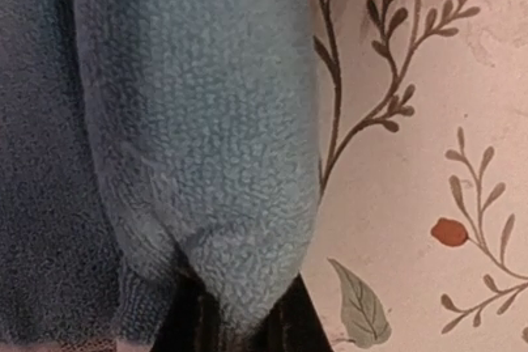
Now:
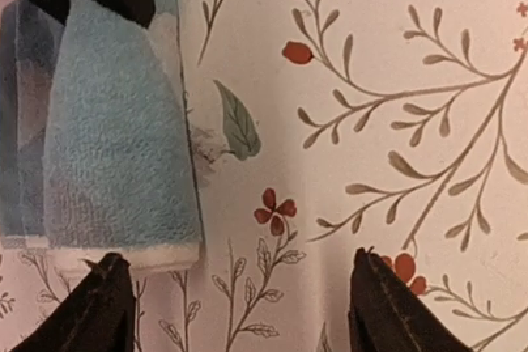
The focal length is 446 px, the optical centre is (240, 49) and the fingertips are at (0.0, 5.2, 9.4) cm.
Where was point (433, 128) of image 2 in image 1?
out of view
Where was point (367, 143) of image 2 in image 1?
[507, 323]
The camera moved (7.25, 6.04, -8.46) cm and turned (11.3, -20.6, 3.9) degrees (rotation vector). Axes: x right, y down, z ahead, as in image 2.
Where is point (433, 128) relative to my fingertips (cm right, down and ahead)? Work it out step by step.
In image 1: out of view, so can't triangulate
Depth by eye ≈ 12.3 cm
Right of the camera ≈ 5.7 cm
Down from the camera ≈ 2.4 cm
From the fingertips = (right, down, depth) − fingertips = (5.7, 2.4, 12.3) − (0.0, 5.2, 9.4) = (5.7, -2.8, 2.9) cm
Between the fingers? no
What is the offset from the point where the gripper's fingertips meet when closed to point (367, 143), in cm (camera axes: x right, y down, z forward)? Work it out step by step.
In image 1: (507, 323)
Lens distortion: too large to triangulate
Depth by eye ≈ 13.2 cm
Right of the camera ≈ 3.9 cm
Down from the camera ≈ 2.9 cm
From the fingertips = (right, down, depth) − fingertips = (3.9, 2.9, 13.2) − (0.0, 5.2, 9.4) = (3.9, -2.3, 3.8) cm
Between the fingers? no
